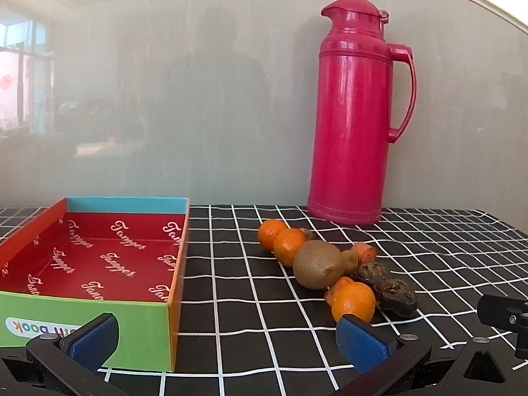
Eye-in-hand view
The real width of the kiwi at (318, 265) is roughly 49 mm.
As for the kiwi at (318, 265) and the tall pink thermos jug, the farther away is the tall pink thermos jug.
